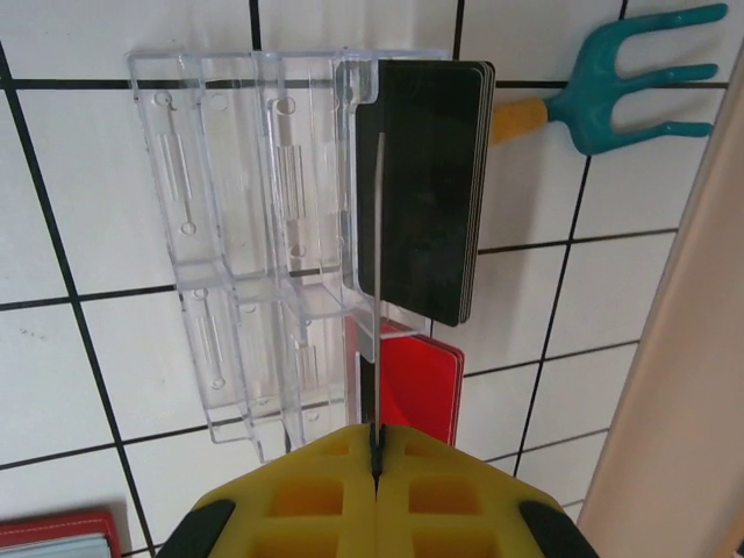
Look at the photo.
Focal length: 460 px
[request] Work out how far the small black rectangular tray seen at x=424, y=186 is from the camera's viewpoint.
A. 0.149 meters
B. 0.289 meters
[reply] A
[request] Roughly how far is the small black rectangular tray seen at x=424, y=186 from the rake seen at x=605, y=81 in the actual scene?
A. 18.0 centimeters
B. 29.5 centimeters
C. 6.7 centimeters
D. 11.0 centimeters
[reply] A
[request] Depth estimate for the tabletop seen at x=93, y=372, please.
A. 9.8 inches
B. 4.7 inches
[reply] A
